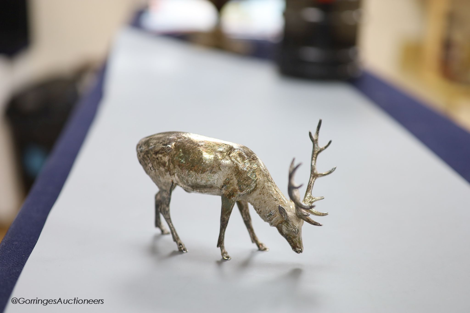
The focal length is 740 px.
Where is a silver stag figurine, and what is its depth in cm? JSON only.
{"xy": [227, 183], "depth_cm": 48.4}
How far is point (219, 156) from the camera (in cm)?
48.5
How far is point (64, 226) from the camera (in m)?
0.530
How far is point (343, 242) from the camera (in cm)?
52.9
